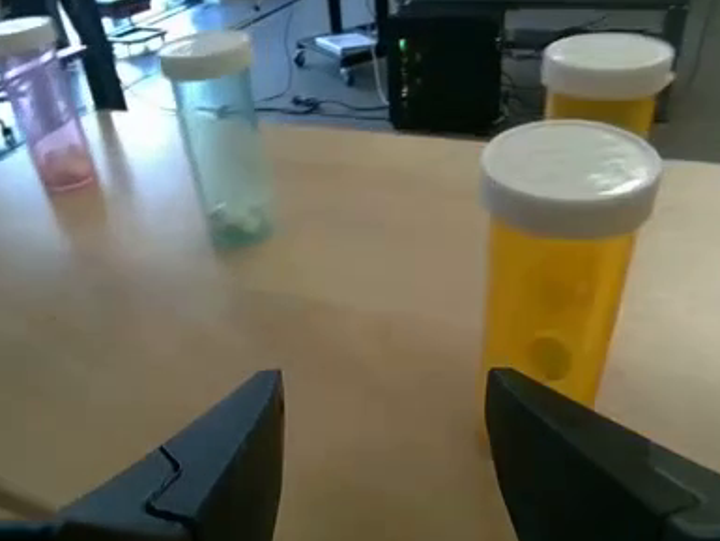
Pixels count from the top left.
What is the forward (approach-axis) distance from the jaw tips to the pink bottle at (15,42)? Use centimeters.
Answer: 13.3
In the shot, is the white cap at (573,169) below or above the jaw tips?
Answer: above
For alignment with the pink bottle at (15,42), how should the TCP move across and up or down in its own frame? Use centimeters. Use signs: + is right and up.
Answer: (-12.4, 6.2)
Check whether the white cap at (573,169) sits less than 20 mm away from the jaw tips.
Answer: nope
